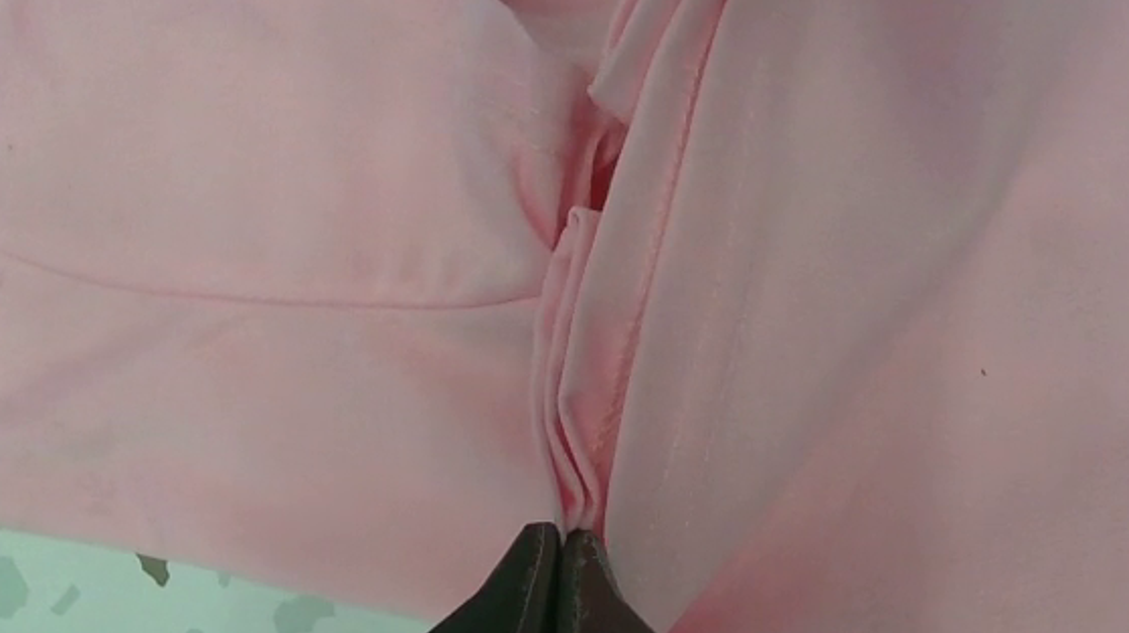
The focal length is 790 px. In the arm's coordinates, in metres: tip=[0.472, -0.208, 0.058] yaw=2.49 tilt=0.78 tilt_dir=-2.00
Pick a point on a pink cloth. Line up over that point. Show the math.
Pink cloth: pixel (573, 429)
Going straight down, the gripper lands at: (586, 521)
Offset right in the picture ≈ -0.003 m
Offset up in the picture ≈ 0.020 m
Picture right, in the arm's axes = (cos(yaw), sin(yaw)) = (cos(2.49), sin(2.49)) = (-0.795, 0.606)
Picture up, in the arm's axes = (-sin(yaw), cos(yaw)) = (-0.606, -0.795)
Move = offset right * picture right + offset up * picture up = -0.003 * (-0.795, 0.606) + 0.020 * (-0.606, -0.795) = (-0.010, -0.018) m
New position = tip + move = (0.472, -0.208) + (-0.010, -0.018) = (0.462, -0.226) m
Length of the move = sqrt((-0.010)^2 + (-0.018)^2) = 0.021 m
Lined up already (within 0.02 m)? 0.021 >= 0.02, so no
